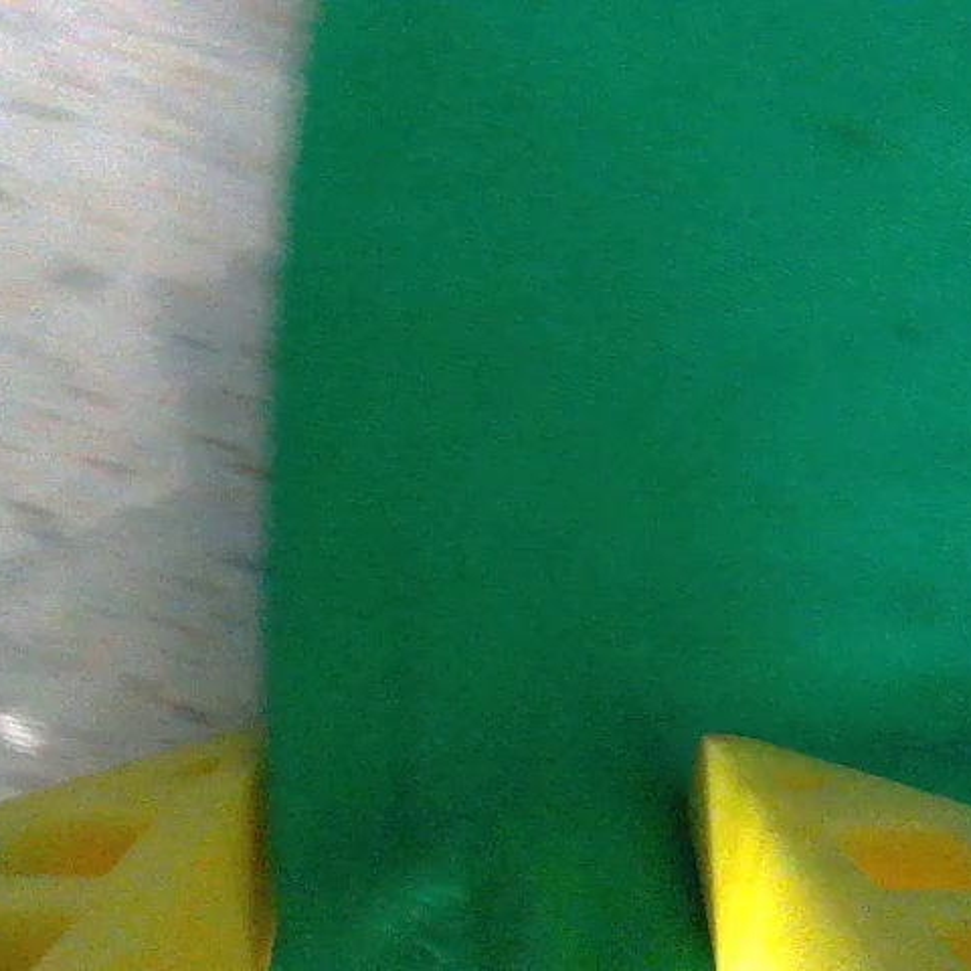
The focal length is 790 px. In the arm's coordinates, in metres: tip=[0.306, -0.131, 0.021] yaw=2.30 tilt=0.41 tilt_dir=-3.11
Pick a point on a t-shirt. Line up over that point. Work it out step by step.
T-shirt: at (684, 405)
Where the gripper would land: (492, 773)
Error right in the image ≈ 0.027 m
Error up in the image ≈ 0.043 m
Image right, in the arm's axes = (cos(yaw), sin(yaw)) = (cos(2.30), sin(2.30)) = (-0.666, 0.746)
Image up, in the arm's axes = (-sin(yaw), cos(yaw)) = (-0.746, -0.666)
Move = error right · image right + error up · image up = 0.027 · (-0.666, 0.746) + 0.043 · (-0.746, -0.666) = (-0.050, -0.008) m
Target = tip + move = (0.306, -0.131) + (-0.050, -0.008) = (0.256, -0.139) m
Length of the move = √((-0.050)² + (-0.008)²) = 0.051 m
Lined up before the move (within 0.02 m)? 0.051 ≥ 0.02, so no
